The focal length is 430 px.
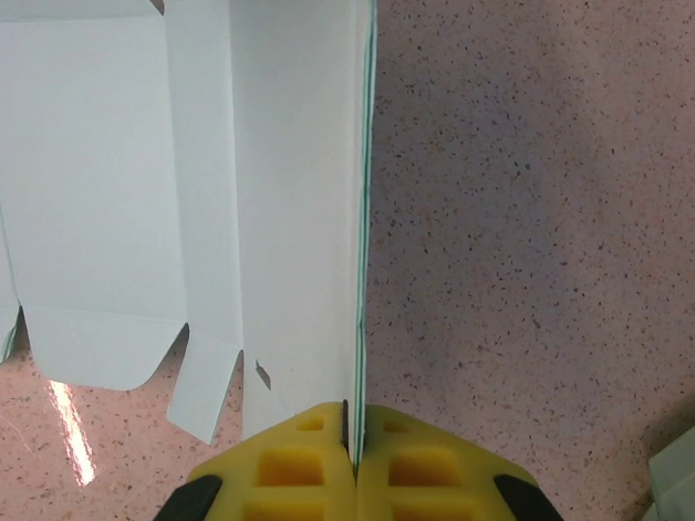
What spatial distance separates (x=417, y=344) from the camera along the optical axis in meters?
0.279

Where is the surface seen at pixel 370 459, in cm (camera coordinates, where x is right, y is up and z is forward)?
(0.4, -3.1, 6.7)

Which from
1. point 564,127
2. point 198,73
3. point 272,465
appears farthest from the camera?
point 564,127

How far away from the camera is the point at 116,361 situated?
0.731 feet

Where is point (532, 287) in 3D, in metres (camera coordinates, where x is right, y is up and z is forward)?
(0.127, -0.018, 0.294)

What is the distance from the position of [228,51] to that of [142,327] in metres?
0.139

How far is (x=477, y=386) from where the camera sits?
283mm

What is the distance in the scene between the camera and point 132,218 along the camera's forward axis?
20.9cm

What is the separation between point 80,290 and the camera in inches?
8.58

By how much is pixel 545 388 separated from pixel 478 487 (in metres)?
0.265

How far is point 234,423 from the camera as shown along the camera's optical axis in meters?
0.257

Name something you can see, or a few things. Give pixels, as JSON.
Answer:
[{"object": "paper box", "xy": [271, 196]}]

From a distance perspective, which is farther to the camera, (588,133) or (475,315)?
(588,133)

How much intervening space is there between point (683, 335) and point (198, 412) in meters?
0.333

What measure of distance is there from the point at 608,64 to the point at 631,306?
178mm

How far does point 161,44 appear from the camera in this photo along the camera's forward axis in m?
0.194

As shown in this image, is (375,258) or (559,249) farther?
(559,249)

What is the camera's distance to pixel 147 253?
0.211 m
